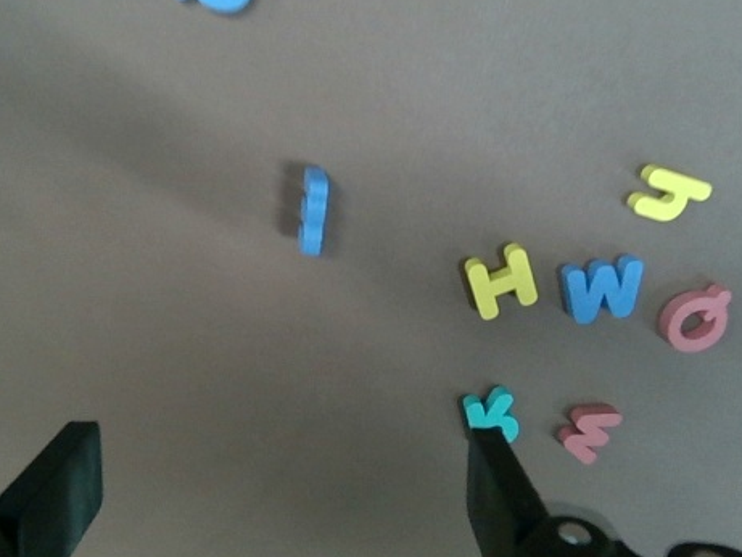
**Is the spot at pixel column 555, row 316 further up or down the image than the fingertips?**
In the image, the spot at pixel column 555, row 316 appears further up.

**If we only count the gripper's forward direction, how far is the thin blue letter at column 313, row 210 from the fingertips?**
The thin blue letter at column 313, row 210 is 10.7 cm ahead.

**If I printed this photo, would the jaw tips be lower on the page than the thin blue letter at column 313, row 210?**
Yes.

